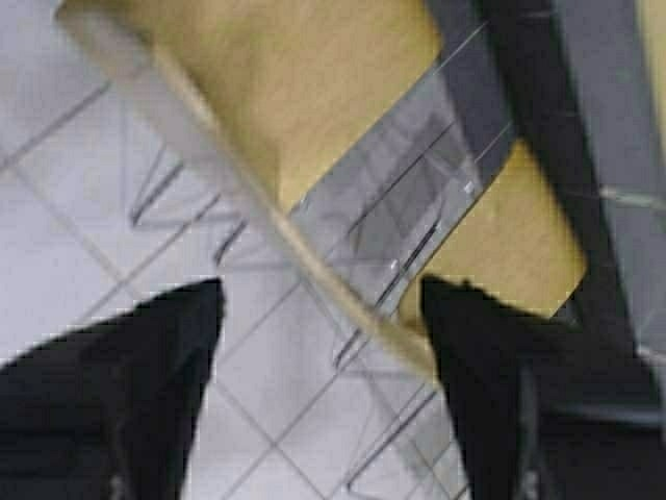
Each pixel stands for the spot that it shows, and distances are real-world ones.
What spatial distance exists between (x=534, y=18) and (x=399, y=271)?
2.094 ft

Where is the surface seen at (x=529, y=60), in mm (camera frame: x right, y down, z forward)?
(452, -482, 1590)

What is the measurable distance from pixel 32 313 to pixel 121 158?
27.2 cm

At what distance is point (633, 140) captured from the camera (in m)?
1.617

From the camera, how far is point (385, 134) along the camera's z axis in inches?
55.79

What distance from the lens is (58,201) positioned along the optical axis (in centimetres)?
103.7

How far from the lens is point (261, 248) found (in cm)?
129.4

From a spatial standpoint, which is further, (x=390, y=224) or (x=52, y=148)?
(x=390, y=224)

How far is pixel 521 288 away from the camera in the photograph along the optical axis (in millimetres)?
1160

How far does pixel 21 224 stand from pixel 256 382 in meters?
0.547

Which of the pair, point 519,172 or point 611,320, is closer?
point 519,172

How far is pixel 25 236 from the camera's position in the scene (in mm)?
1018

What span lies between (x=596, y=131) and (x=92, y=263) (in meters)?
1.192

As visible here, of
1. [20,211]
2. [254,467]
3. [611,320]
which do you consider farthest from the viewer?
[611,320]

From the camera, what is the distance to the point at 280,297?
1349mm

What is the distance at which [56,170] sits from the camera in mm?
1024

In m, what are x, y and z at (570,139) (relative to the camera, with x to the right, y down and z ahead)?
(0.594, -0.328, 1.726)

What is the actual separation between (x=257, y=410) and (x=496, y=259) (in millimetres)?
576

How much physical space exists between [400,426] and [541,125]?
82.1 cm

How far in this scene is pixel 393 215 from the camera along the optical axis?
4.878 ft

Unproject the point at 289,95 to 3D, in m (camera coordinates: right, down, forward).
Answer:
(-0.053, -0.213, 0.840)

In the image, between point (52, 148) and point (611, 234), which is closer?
point (52, 148)

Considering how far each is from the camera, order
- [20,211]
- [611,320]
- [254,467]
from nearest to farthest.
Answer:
[20,211], [254,467], [611,320]
